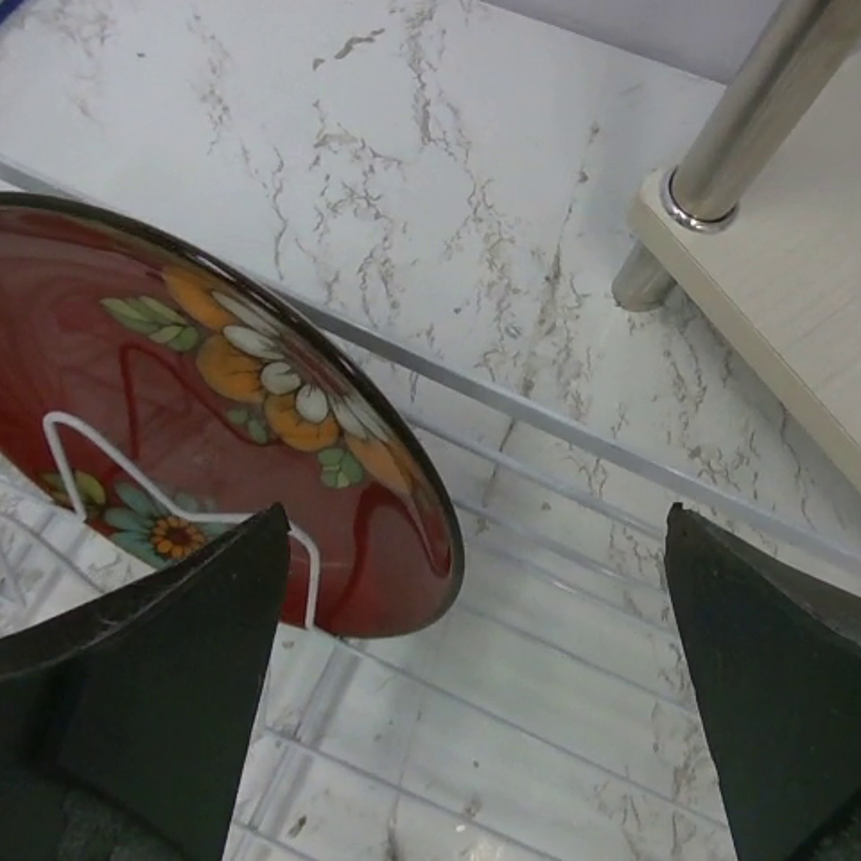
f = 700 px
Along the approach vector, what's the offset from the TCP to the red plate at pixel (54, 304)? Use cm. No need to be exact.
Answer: Moving straight along its axis, the tool tip reaches the level of the red plate at pixel (54, 304) after 5 cm.
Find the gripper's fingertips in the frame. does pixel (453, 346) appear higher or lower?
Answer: In the frame, pixel (453, 346) appears higher than the gripper's fingertips.
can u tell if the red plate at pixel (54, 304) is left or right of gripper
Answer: To reach the red plate at pixel (54, 304), the hand has to go left.
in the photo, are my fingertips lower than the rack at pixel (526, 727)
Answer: No.
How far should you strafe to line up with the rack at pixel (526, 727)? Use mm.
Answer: The lateral shift required before the jaws line up with the rack at pixel (526, 727) is 17 mm to the right.
